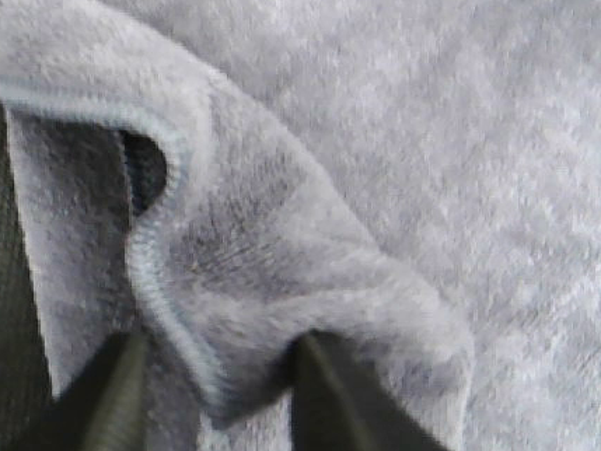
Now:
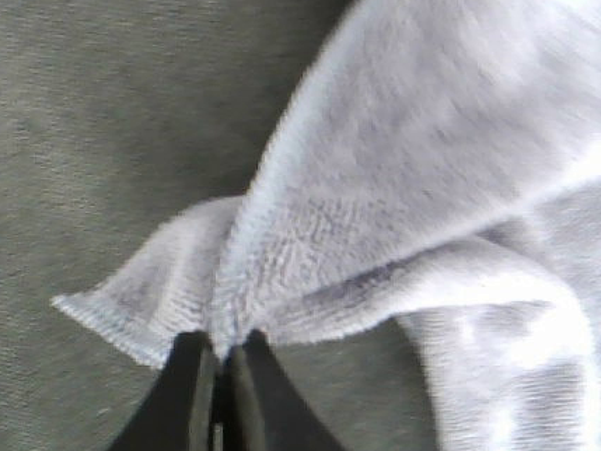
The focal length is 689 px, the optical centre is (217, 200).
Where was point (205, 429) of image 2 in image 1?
on the gripper
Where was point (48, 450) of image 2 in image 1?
out of view
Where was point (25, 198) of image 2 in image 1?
out of view
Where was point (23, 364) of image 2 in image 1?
out of view
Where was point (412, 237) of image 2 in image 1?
out of view
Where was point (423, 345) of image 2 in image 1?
out of view
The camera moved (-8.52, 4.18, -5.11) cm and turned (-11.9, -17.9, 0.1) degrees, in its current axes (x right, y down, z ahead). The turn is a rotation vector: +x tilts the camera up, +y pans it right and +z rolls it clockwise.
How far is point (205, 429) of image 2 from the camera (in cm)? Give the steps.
In image 1: it moves with the camera, so can't triangulate
Estimated depth ≈ 8.8 cm
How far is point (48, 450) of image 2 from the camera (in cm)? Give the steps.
In image 1: out of view, so can't triangulate
Estimated depth ≈ 24.9 cm
